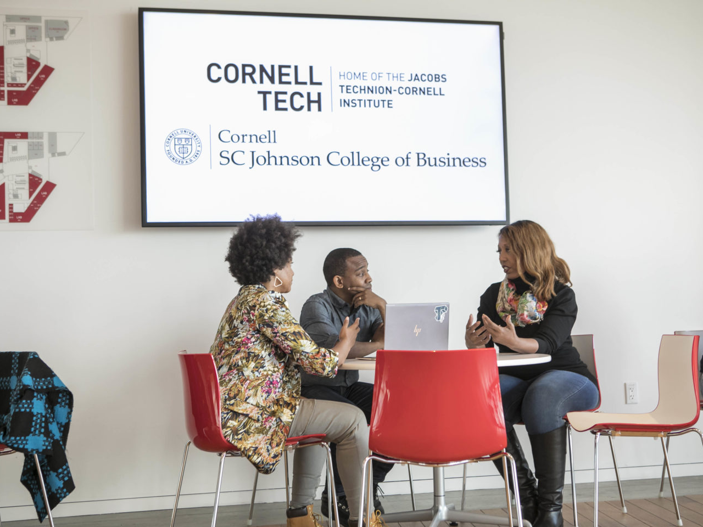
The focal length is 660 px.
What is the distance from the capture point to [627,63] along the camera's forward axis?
3.83 meters

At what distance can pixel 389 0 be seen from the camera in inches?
144

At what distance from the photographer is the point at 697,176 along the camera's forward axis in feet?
12.7

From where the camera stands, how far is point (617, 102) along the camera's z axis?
3824mm

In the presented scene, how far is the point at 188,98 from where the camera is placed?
3.41m

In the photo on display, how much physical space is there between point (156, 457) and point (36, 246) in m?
1.23

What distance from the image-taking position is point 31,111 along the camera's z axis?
132 inches

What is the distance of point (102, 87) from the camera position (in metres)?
3.42

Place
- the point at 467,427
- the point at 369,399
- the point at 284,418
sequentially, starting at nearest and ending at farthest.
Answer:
the point at 467,427 < the point at 284,418 < the point at 369,399

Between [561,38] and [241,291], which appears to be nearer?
[241,291]

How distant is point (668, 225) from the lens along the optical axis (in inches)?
151

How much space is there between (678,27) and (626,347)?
6.32 ft

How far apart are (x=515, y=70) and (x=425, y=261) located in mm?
1215

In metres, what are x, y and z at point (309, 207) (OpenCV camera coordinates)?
(-0.22, -0.30, 3.49)

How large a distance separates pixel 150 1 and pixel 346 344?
2173 mm

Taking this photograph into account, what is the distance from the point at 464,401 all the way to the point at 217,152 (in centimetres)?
199

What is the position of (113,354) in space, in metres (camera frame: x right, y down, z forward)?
(-1.21, 0.46, 3.38)

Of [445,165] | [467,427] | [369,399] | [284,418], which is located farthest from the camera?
[445,165]

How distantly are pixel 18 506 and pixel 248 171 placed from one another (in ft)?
6.58

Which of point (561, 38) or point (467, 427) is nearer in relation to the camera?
point (467, 427)

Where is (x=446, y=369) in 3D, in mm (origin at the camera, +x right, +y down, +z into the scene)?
(297, 333, 2058)

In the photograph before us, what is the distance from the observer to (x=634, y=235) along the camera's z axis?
380cm
